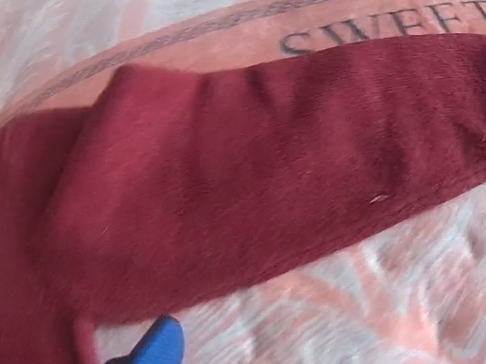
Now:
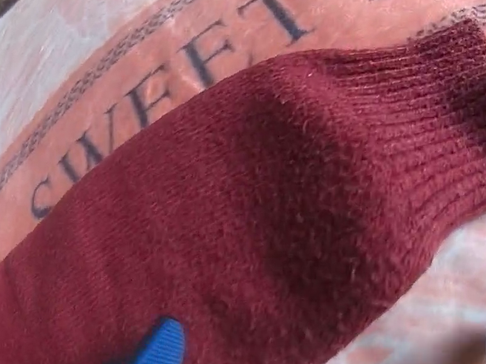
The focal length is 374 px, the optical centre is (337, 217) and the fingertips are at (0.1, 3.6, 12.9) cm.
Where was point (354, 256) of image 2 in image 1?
out of view
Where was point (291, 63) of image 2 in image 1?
out of view
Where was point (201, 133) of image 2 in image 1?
[453, 51]
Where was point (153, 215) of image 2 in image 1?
[422, 77]
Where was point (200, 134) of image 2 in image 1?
[452, 52]
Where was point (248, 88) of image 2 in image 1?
[480, 43]
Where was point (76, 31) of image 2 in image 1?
out of view
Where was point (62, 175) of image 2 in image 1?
[324, 36]
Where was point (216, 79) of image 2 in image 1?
[452, 31]
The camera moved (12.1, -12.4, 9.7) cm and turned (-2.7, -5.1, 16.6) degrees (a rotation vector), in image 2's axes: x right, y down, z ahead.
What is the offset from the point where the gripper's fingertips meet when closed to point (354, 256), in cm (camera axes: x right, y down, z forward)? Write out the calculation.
Same point in image 1: out of view, so can't triangulate
Depth: about 11.2 cm
Right of the camera = (x - centre x) * depth / focal length = (354 - 337) * 11.2 / 374 = 0.5 cm
Down from the camera = (y - centre y) * depth / focal length = (256 - 217) * 11.2 / 374 = 1.2 cm
Offset = (right, down, depth) - fingertips = (0.5, 1.2, 11.2) - (0.1, 3.6, 12.9) = (0.4, -2.4, -1.7) cm
Would closing now pinch that exact spot? no
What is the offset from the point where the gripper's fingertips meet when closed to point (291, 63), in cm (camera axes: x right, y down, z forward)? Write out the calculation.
Same point in image 1: out of view, so can't triangulate
Depth: about 13.6 cm
Right of the camera: about -1.8 cm
Down from the camera: about -6.0 cm
Offset = (right, down, depth) - fingertips = (-1.8, -6.0, 13.6) - (0.1, 3.6, 12.9) = (-1.9, -9.6, 0.7) cm
Would closing now pinch that exact spot? no
